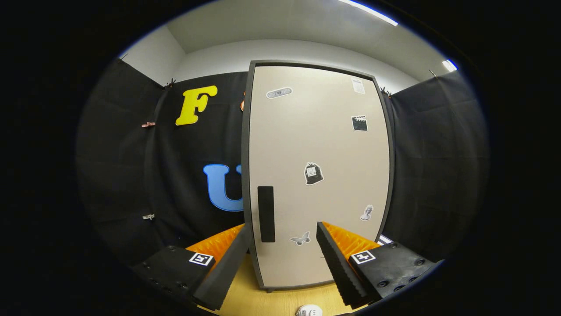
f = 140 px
The range from the camera to the spot at column 272, row 110 is 0.281 m.
The distance from the camera to the shoe cabinet at column 320, row 175 is 0.286 m.
The range from the camera to the black vertical handle at column 266, row 213 is 0.274 m.
In this image, the depth of the spot at column 300, row 133 is roughly 0.284 m.
The camera's distance to the spot at column 178, row 201 comes out to 0.683 m.
The distance from the camera to the spot at column 378, row 73 is 0.963 m.
As for the spot at column 165, row 128 and the spot at column 330, row 153, the farther away is the spot at column 165, row 128.
